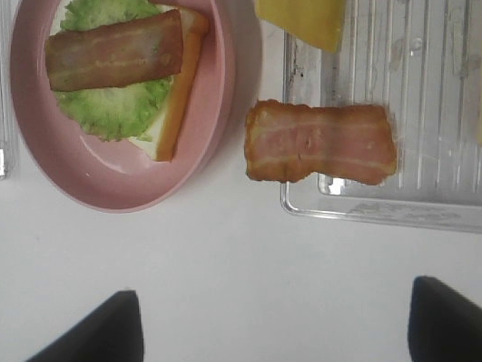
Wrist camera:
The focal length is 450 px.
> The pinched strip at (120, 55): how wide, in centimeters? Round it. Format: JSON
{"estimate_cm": 4}
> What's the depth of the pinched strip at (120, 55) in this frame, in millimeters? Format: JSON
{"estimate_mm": 328}
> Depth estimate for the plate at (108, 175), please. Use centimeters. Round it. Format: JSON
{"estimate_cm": 37}
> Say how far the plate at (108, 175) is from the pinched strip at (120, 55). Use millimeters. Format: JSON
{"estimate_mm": 100}
